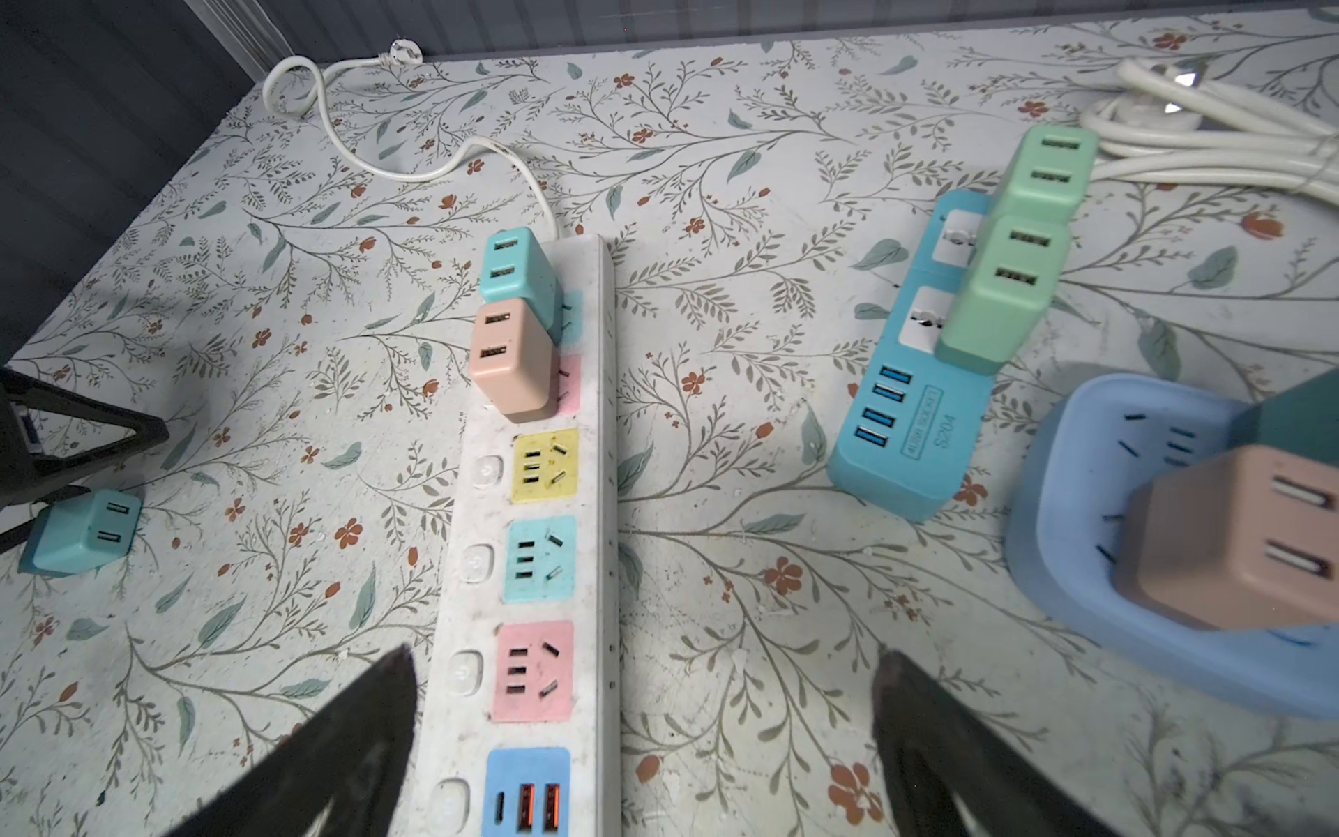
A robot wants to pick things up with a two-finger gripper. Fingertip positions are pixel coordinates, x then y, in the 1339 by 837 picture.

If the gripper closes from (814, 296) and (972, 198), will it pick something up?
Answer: No

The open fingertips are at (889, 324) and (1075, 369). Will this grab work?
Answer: Yes

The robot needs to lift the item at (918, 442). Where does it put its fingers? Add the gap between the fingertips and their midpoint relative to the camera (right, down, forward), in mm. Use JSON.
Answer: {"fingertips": [[875, 335], [1083, 389]], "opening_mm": 74, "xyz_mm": [133, -18, 190]}

